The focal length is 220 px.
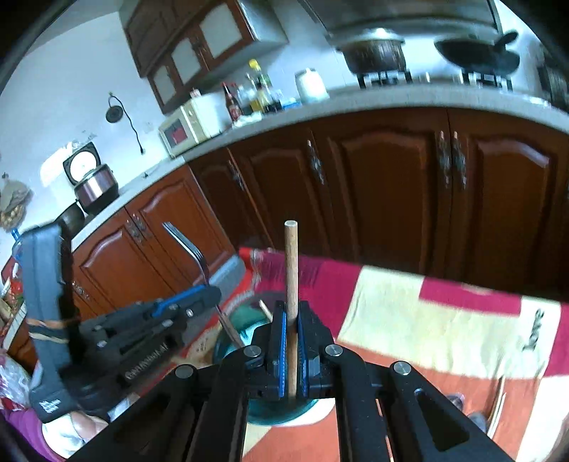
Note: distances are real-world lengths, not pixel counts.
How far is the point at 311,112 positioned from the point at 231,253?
3.515 feet

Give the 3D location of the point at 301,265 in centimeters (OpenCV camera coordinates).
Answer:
(2.5, 2.3, 37.4)

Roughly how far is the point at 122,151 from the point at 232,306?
1.497m

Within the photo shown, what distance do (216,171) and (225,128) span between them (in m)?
0.439

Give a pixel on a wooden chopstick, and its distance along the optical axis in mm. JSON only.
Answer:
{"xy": [291, 267], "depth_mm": 112}

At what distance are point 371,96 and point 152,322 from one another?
590 millimetres

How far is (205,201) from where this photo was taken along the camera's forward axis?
1183 mm

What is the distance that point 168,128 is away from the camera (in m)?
1.180

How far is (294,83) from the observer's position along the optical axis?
0.959 meters

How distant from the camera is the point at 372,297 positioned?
0.284m

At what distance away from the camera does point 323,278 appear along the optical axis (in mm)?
339

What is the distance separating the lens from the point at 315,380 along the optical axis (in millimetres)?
68

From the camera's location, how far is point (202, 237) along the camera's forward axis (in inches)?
48.27

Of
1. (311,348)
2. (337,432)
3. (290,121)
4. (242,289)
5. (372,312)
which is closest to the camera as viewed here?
(311,348)

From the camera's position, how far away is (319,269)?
34.7 centimetres

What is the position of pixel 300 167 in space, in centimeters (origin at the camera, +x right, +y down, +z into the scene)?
(4.8, -28.8, 70.7)

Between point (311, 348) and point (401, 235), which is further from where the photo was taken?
point (401, 235)

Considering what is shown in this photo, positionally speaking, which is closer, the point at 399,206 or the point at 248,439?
the point at 248,439
